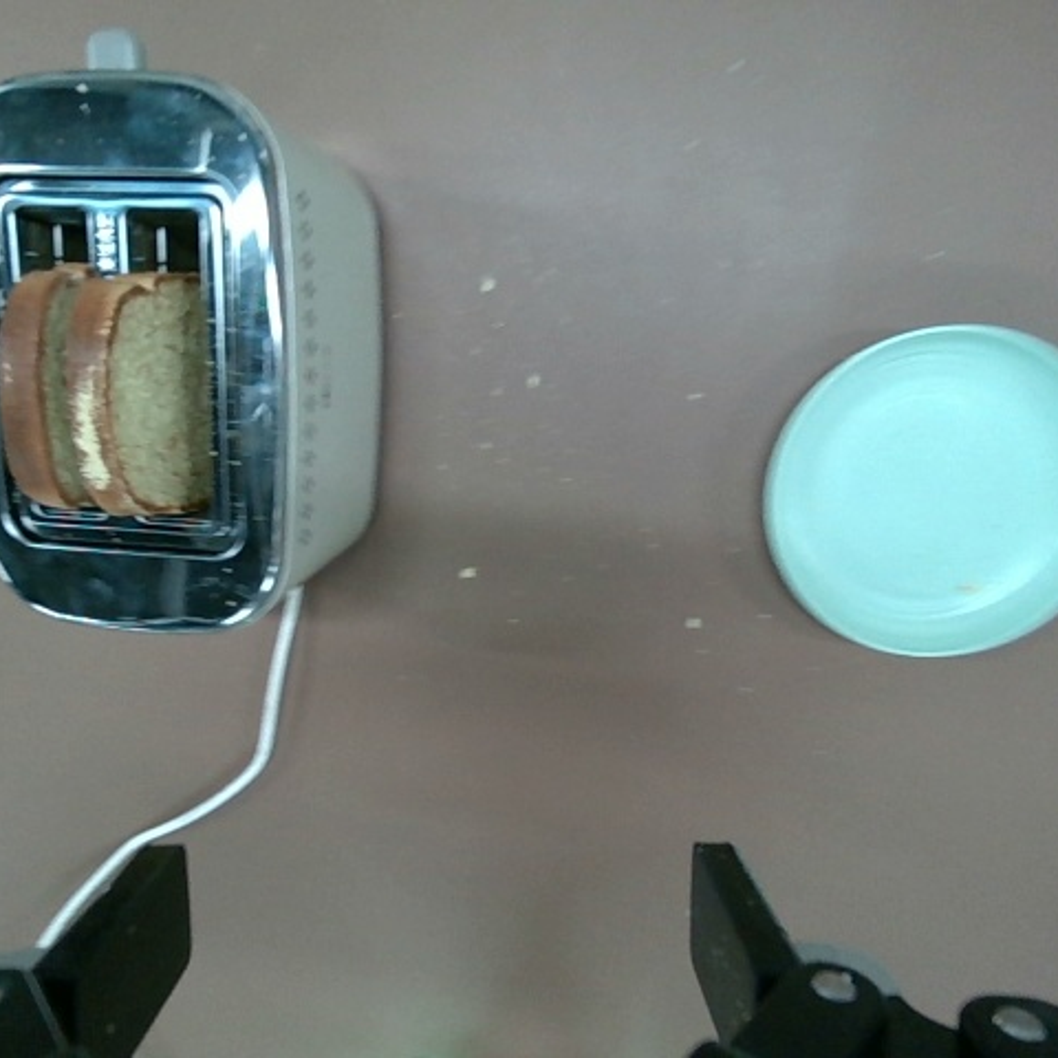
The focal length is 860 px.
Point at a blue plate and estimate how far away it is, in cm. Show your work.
Position in the image: (946, 490)
Edges: (946, 327), (946, 653)
Apparent span = 653 − 327 = 326 px
Actual span ≈ 19.6 cm
Depth = focal length × actual span / apparent span = 860 × 19.6 / 326 = 51.7 cm
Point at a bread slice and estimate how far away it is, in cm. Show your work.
Position in the image: (139, 340)
Edges: (134, 274), (144, 512)
Apparent span = √((144 − 134)² + (512 − 274)²) = 238 px
Actual span ≈ 10.0 cm
Depth = focal length × actual span / apparent span = 860 × 10.0 / 238 = 36.1 cm
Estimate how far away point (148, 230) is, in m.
0.376
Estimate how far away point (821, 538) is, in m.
0.523
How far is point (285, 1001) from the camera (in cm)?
66.4
